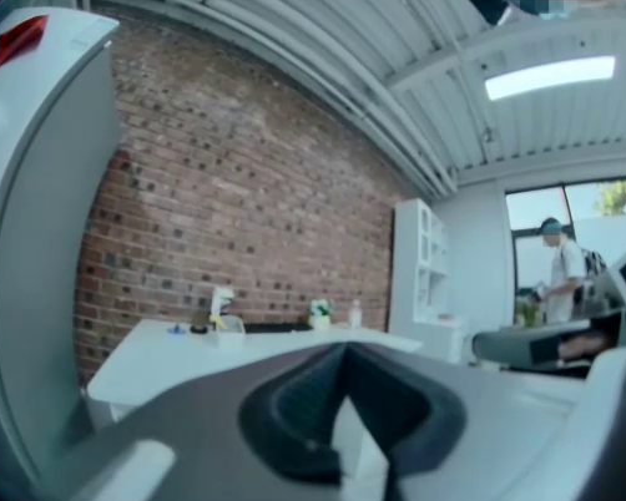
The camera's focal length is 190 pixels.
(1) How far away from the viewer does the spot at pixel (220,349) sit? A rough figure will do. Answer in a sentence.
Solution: The spot at pixel (220,349) has a depth from the camera of 58 centimeters.
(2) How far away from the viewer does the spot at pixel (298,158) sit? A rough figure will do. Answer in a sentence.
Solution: The spot at pixel (298,158) has a depth from the camera of 120 centimeters.
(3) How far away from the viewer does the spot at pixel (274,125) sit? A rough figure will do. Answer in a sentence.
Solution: The spot at pixel (274,125) has a depth from the camera of 110 centimeters.
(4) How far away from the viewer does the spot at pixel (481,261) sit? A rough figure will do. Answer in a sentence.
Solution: The spot at pixel (481,261) has a depth from the camera of 185 centimeters.
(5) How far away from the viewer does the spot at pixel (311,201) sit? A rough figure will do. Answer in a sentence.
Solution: The spot at pixel (311,201) has a depth from the camera of 124 centimeters.
